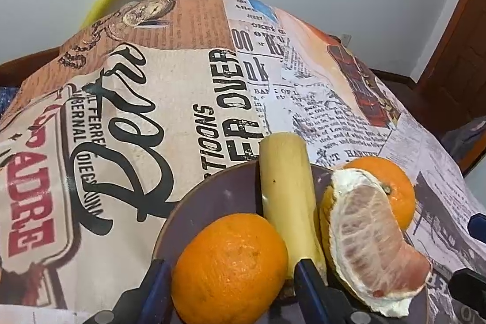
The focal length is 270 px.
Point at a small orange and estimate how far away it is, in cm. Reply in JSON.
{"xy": [229, 275], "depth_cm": 10.1}
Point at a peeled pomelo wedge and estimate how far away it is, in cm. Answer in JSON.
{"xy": [374, 261], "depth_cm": 14.4}
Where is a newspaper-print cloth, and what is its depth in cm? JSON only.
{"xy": [165, 93], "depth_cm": 28.6}
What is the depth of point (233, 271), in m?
0.102
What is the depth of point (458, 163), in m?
1.027
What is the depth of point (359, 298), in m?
0.150
